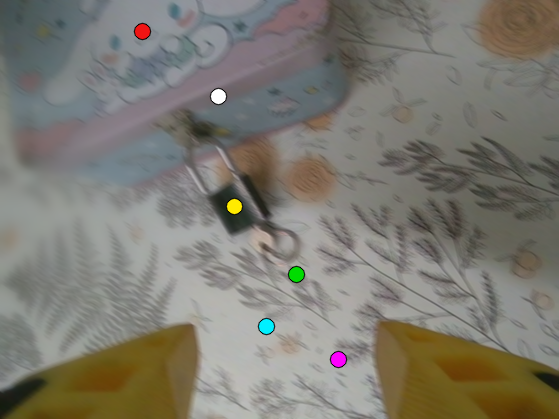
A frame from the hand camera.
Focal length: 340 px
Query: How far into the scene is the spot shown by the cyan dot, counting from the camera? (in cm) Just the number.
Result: 20.3
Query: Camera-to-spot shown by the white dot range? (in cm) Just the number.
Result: 15.5
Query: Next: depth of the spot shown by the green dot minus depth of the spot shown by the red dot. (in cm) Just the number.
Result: 4.0
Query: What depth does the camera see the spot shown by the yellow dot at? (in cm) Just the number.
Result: 19.2
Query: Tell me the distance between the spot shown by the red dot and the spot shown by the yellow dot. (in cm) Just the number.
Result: 9.7
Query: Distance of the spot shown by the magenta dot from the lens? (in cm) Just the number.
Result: 18.9
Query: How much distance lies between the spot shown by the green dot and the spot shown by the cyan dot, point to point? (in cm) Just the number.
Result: 3.6
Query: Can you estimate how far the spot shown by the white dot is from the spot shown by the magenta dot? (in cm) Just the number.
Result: 15.1
